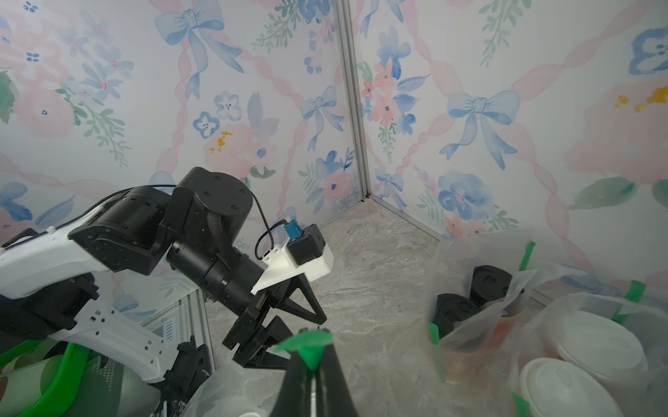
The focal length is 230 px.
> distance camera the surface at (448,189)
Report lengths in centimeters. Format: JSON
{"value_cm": 65.9}
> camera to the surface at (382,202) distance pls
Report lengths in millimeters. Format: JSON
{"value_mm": 929}
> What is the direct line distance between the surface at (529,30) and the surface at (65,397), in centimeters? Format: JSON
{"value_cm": 122.9}
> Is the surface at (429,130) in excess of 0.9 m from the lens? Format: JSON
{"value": false}
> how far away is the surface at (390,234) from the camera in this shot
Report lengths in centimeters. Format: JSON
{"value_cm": 78.3}
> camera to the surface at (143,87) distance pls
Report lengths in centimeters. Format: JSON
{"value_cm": 53.0}
